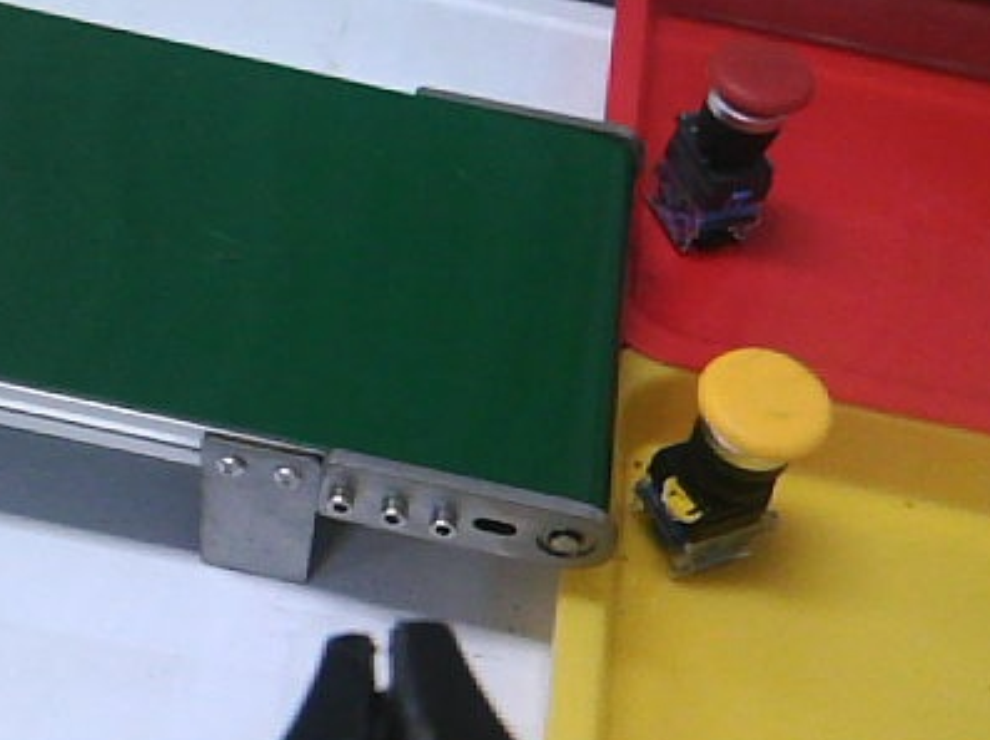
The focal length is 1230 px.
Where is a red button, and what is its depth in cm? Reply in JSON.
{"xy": [764, 80], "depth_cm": 42.8}
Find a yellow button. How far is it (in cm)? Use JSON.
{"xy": [764, 404], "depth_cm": 34.3}
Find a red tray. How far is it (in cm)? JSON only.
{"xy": [968, 250], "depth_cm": 49.9}
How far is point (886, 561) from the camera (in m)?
0.41
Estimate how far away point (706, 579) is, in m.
0.39
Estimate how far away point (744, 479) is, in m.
0.35
